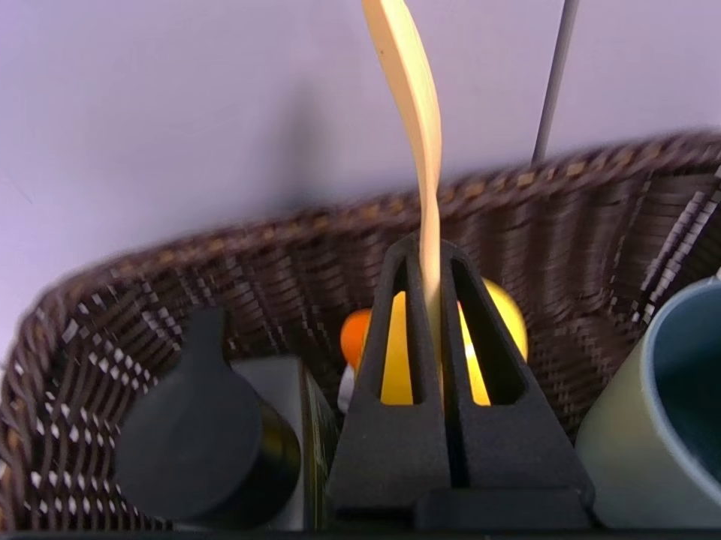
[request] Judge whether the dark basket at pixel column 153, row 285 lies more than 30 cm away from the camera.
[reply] nope
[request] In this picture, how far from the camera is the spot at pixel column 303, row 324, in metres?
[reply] 0.233 m
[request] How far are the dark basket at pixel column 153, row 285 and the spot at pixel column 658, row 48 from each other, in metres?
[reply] 0.200 m
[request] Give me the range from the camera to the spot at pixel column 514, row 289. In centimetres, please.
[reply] 22.7 cm
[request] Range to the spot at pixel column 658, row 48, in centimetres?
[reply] 15.2 cm
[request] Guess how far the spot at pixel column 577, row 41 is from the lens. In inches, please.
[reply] 5.8 in
